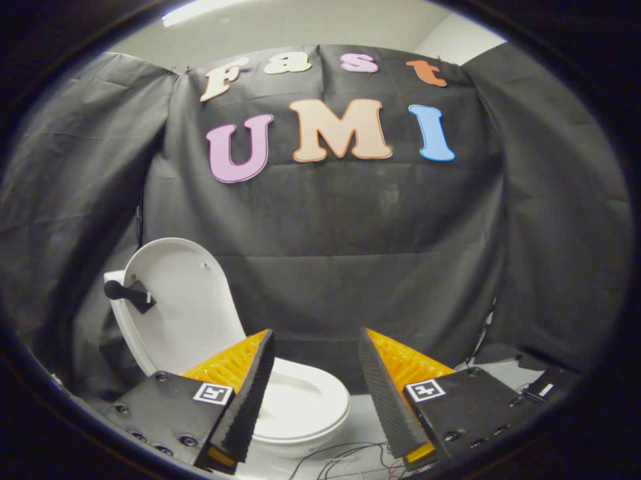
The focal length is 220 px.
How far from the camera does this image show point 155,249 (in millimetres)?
394

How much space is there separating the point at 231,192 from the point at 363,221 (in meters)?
0.499

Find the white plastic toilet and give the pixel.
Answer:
(294, 407)

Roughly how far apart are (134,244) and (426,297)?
1222 millimetres

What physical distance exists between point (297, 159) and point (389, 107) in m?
0.437

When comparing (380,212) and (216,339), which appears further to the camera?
(380,212)

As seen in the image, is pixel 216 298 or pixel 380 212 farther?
pixel 380 212

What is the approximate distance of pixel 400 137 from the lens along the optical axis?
67.2 cm

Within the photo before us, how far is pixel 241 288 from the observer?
0.760 metres

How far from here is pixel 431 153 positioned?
2.198 feet

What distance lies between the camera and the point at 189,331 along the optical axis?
1.445 feet

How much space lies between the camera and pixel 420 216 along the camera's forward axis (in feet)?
2.306

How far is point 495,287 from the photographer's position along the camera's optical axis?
70.6 centimetres

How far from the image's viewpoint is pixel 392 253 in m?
0.723

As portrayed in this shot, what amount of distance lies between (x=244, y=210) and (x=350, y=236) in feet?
1.292

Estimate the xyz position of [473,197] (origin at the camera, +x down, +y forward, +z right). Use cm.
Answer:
(-19.5, 68.4, 58.9)

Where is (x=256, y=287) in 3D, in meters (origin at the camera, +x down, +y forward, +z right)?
(0.195, 0.756, -0.235)
